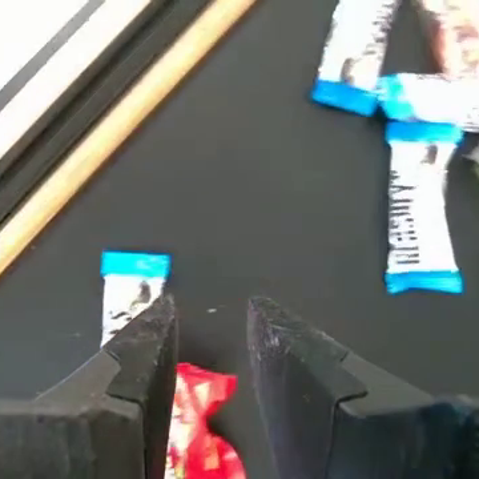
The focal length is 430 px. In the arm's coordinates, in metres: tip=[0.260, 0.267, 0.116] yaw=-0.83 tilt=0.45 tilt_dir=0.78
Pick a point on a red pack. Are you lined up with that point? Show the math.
Red pack: at (202, 457)
Going straight down, the gripper lands at: (201, 301)
Gap right in the picture ≈ -0.001 m
Gap up in the picture ≈ -0.075 m
Picture right, in the arm's axes = (cos(yaw), sin(yaw)) = (cos(-0.83), sin(-0.83)) = (0.675, -0.738)
Picture up, in the arm's axes = (-sin(yaw), cos(yaw)) = (0.738, 0.675)
Move = gap right × picture right + gap up × picture up = -0.001 × (0.675, -0.738) + (-0.075) × (0.738, 0.675) = (-0.056, -0.050) m
New position = tip + move = (0.260, 0.267) + (-0.056, -0.050) = (0.204, 0.217) m
Distance to move = √((-0.056)² + (-0.050)²) = 0.075 m
Lined up (within 0.02 m)? 0.075 ≥ 0.02, so no
